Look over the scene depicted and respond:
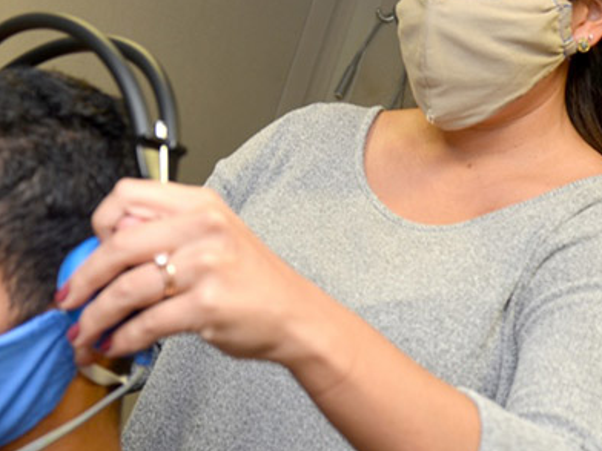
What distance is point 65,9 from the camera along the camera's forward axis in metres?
2.36

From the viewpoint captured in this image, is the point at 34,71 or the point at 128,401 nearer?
the point at 34,71

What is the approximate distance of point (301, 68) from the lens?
9.49 ft

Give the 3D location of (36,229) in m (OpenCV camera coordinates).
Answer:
(-0.23, 0.00, 1.01)

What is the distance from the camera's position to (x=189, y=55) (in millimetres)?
2597

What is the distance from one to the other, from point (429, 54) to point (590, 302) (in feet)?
1.22

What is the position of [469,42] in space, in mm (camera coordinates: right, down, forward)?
(185, -202, 1264)

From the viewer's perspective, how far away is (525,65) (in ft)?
4.16

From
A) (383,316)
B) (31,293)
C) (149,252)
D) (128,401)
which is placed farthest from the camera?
(128,401)

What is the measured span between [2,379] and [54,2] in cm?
151

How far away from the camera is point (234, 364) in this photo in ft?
4.36

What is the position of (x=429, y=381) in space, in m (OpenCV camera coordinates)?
(0.09, 0.11, 0.81)

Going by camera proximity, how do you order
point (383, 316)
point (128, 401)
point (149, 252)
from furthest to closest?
1. point (128, 401)
2. point (383, 316)
3. point (149, 252)

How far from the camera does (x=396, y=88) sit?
2817mm

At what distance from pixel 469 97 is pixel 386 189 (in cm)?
16

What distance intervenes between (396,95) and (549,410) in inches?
75.8

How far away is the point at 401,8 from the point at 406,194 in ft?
0.71

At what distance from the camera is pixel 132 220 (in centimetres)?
70

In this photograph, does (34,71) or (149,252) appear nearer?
(149,252)

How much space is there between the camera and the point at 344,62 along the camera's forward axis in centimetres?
295

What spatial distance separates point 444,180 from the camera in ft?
4.45

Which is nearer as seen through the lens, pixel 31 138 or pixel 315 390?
pixel 315 390

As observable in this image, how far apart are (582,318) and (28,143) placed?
1.71ft
